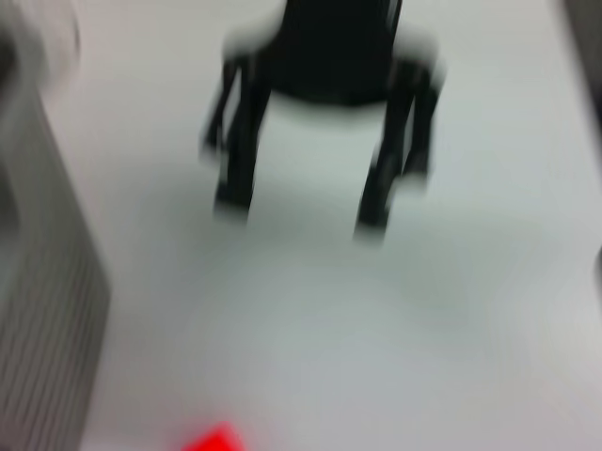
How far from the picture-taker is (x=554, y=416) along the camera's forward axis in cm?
34.8

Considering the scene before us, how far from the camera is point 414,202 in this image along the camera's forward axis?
0.44 meters

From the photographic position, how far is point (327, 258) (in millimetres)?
405

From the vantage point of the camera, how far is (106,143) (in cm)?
45.8

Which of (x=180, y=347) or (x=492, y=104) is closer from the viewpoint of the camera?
(x=180, y=347)

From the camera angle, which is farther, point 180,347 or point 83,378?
point 180,347

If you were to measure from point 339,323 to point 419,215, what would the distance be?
0.11 meters

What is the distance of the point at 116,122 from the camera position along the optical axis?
0.47 metres

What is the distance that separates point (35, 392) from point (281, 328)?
16.0cm

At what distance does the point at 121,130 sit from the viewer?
18.43 inches

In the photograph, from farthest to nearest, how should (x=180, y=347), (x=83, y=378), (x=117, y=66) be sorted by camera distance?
(x=117, y=66) → (x=180, y=347) → (x=83, y=378)

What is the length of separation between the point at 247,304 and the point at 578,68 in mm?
416

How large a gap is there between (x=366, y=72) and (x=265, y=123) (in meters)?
0.25

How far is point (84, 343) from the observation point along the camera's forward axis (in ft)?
1.00

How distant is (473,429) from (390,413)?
1.93 inches

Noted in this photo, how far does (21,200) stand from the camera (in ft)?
0.68

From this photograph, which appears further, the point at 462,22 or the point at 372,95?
the point at 462,22

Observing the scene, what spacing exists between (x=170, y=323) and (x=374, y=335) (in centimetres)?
13.2

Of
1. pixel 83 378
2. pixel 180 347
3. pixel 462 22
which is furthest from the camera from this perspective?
pixel 462 22

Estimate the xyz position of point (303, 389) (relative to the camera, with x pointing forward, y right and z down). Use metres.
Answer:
(0.348, 0.005, 0.098)

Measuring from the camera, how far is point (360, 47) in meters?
0.24

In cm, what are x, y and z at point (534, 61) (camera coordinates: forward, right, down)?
(56.7, 23.4, -16.4)

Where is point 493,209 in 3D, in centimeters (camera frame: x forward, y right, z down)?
(44.4, 15.3, -1.5)
